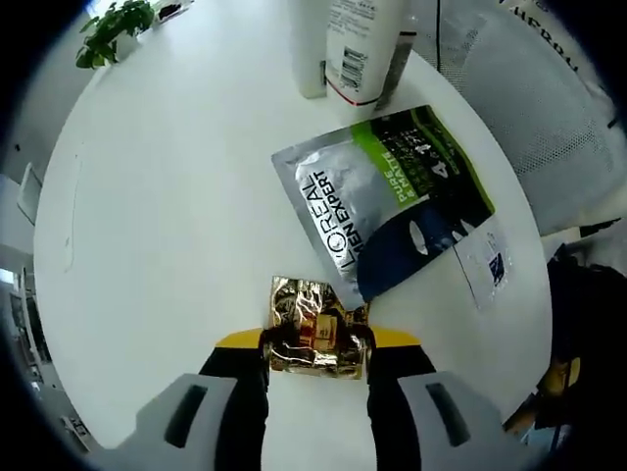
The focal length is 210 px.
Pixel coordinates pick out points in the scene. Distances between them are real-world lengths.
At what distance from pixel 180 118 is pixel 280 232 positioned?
0.564ft

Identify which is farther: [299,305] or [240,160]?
[240,160]

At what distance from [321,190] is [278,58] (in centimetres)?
18.3

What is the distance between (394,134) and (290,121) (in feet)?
0.277

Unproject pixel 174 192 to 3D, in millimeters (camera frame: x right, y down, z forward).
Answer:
(-119, -35, 140)

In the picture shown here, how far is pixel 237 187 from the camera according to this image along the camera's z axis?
14.0 centimetres

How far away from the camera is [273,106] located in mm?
154

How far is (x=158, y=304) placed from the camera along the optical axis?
12.3 centimetres

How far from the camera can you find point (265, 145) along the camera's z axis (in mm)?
146

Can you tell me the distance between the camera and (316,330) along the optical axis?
11.8 centimetres

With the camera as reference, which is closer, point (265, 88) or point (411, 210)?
point (411, 210)

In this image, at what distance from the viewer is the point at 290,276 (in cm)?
12.8

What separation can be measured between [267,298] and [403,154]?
5.55 inches

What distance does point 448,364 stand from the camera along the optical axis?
11.4 centimetres

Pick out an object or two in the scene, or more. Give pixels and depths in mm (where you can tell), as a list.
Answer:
- white table [176,216]: 136 mm
- white bottle [362,49]
- crinkled gold foil packet [312,329]: 118 mm
- potted plant [113,29]

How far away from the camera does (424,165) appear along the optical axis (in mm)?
138

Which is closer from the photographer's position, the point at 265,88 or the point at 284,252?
the point at 284,252

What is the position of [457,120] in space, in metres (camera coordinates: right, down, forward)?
(0.144, -0.119, 0.154)
